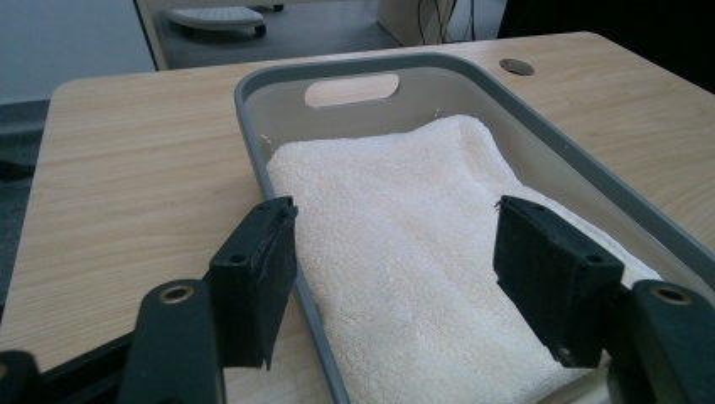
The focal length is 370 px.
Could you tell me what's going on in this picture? A robot gripper with two dark fingers is positioned over a cream towel lying in a grey-rimmed plastic bin on a light wooden table.
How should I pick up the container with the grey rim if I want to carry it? Hold it level by its handles
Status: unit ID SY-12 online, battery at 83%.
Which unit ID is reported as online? SY-12
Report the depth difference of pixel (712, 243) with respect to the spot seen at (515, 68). Roughly -19.9 cm.
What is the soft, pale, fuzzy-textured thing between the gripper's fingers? A towel
